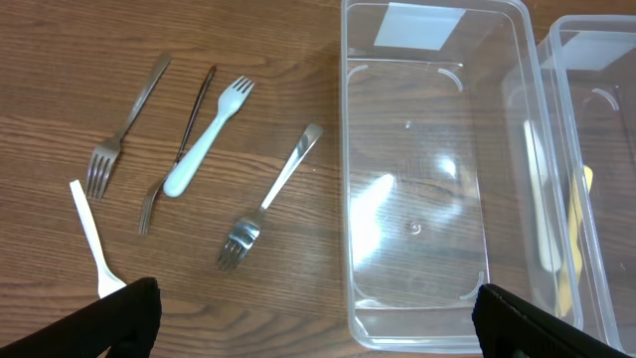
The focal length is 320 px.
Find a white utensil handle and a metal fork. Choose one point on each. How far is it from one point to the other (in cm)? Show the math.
White utensil handle: at (182, 173), depth: about 34.2 cm
Metal fork: at (243, 234), depth: about 33.5 cm
Gap across the image: about 9.2 cm
Depth gap = 34.2 - 33.5 = 0.7 cm
Total distance = sqrt(gap across the image^2 + depth gap^2) = sqrt(9.2^2 + 0.7^2) = 9.2 cm
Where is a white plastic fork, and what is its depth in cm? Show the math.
Position in the image: (235, 94)
Edges: (167, 194), (246, 78)
Size in the image = sqrt((246 - 167)^2 + (194 - 78)^2) = 140 px
True size: about 15.7 cm
Distance from the camera = focal length * true size / size in the image = 320 * 15.7 / 140 = 35.9 cm
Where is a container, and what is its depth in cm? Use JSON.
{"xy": [453, 204], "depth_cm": 36.5}
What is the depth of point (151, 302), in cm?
9.1
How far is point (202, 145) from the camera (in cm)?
35.2
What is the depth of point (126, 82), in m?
0.366
